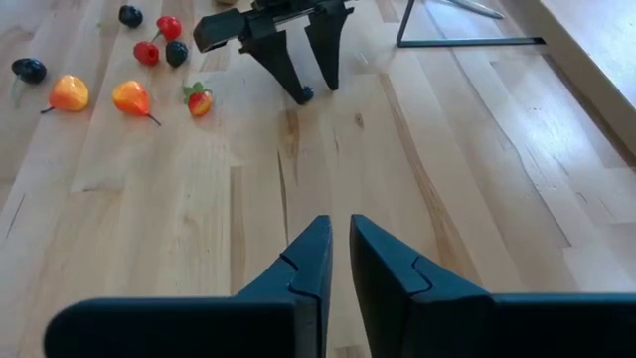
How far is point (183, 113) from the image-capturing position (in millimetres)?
317

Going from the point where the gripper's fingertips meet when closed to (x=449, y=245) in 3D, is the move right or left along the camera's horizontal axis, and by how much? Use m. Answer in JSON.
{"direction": "right", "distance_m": 0.097}

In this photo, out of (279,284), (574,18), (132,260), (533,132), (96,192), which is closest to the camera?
(279,284)

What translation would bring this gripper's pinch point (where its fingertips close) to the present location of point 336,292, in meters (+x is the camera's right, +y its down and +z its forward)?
(0.005, 0.065, 0.125)

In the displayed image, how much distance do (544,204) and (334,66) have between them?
234 mm

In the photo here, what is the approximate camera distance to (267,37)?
0.279 m

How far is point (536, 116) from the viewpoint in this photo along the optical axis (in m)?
0.342

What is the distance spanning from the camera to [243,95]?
0.335 m

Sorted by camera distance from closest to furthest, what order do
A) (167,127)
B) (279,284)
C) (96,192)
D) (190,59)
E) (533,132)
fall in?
(279,284) → (96,192) → (167,127) → (533,132) → (190,59)

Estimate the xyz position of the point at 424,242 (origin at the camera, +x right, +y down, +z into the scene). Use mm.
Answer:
(88, 52, 260)

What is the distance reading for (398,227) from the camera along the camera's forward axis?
265mm

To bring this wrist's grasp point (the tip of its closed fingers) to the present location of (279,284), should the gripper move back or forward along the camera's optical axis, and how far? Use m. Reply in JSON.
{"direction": "back", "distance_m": 0.047}

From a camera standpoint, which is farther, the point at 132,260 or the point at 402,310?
the point at 132,260

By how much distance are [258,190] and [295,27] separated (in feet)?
0.774

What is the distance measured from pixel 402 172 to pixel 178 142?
0.681ft

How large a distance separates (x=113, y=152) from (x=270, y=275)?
11.19 inches

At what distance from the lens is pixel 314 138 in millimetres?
310

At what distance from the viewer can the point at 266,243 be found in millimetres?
252

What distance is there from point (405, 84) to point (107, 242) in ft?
1.052

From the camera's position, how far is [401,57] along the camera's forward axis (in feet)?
1.258

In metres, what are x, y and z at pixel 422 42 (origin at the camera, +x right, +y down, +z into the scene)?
(0.133, -0.166, 0.397)

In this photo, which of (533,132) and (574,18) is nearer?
(533,132)

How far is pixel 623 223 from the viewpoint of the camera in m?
0.278

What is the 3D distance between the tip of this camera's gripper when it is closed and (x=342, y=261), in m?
0.146

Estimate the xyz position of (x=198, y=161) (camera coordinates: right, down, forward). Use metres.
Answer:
(-0.104, -0.014, 0.289)

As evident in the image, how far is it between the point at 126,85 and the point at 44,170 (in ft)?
0.331

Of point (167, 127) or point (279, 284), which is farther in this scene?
point (167, 127)
